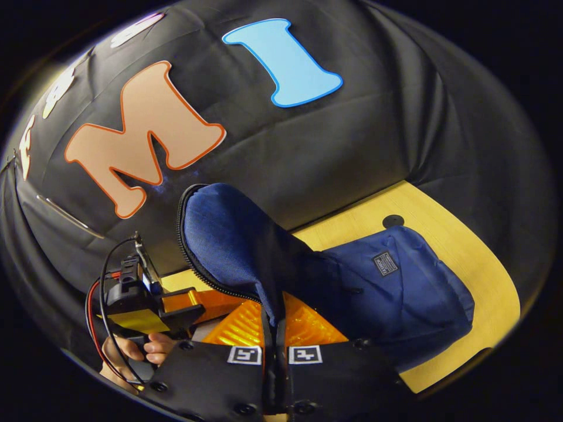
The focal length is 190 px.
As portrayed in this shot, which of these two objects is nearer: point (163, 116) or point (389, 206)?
point (163, 116)

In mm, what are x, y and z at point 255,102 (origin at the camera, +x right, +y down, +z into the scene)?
(-43, -219, 275)

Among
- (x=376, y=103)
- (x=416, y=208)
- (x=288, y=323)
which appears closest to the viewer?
(x=288, y=323)

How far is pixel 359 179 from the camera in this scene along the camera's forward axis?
413 mm

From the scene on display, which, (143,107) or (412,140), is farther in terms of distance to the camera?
(412,140)

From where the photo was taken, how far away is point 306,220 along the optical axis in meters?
0.475

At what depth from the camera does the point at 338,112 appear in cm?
30.0

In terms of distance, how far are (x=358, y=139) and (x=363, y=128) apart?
31 mm

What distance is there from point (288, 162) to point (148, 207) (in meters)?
0.343

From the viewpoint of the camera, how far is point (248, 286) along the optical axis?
0.105 meters

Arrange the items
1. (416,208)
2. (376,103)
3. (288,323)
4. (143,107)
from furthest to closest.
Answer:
(416,208) > (376,103) > (143,107) > (288,323)

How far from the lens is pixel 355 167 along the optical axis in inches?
15.26

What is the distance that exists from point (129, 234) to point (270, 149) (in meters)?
0.466

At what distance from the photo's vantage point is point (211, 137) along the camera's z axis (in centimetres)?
30.1

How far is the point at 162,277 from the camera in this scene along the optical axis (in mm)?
586

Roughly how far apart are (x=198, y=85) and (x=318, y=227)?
17.71 inches

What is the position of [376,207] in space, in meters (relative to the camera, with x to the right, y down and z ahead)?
(0.240, -0.012, 0.429)

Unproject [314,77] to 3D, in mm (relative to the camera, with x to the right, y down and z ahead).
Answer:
(61, -276, 251)

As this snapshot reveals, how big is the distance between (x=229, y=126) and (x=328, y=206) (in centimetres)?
30.8

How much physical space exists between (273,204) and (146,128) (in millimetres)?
336

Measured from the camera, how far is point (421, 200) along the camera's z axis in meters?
0.363

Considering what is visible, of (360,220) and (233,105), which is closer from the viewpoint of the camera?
(233,105)

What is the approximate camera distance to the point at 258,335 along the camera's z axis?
7.7cm
